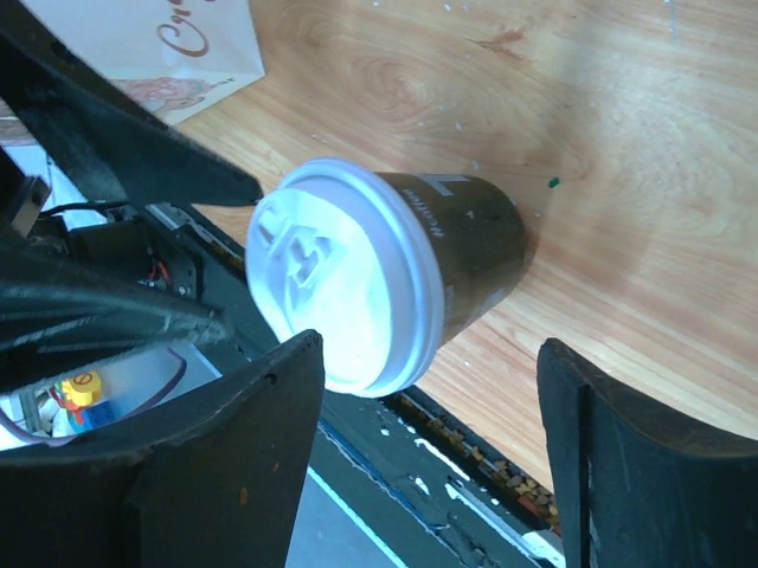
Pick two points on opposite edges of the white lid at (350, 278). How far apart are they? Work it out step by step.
True size ≈ 8.2 cm
Edge pixels: (270, 194), (429, 361)
Size in the image = √((429 − 270)² + (361 − 194)²) = 231 px
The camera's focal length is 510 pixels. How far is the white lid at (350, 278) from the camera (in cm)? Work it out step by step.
Depth = focal length × true size / size in the image = 510 × 8.2 / 231 = 18.1 cm
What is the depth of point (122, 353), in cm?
17.7
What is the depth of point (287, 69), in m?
0.33
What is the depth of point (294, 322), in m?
0.20
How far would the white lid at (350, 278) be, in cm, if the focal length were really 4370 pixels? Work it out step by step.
Depth = focal length × true size / size in the image = 4370 × 8.2 / 231 = 155.1 cm
